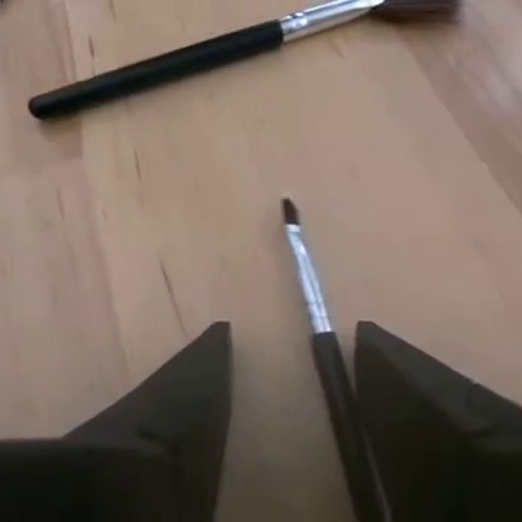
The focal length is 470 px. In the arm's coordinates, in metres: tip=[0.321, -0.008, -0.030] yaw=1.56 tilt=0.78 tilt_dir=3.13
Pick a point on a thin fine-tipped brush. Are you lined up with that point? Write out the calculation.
Thin fine-tipped brush: pixel (303, 268)
Spot straight below the gripper: (297, 342)
Gap right in the image ≈ 0.000 m
Gap up in the image ≈ 0.011 m
Image right, in the arm's axes = (cos(yaw), sin(yaw)) = (cos(1.56), sin(1.56)) = (0.011, 1.000)
Image up, in the arm's axes = (-sin(yaw), cos(yaw)) = (-1.000, 0.011)
Move = gap right × image right + gap up × image up = 0.000 × (0.011, 1.000) + 0.011 × (-1.000, 0.011) = (-0.011, 0.000) m
Target = tip + move = (0.321, -0.008) + (-0.011, 0.000) = (0.310, -0.008) m
Distance to move = √((-0.011)² + 0.000²) = 0.011 m
Lined up (within 0.02 m)? 0.011 < 0.02, so yes
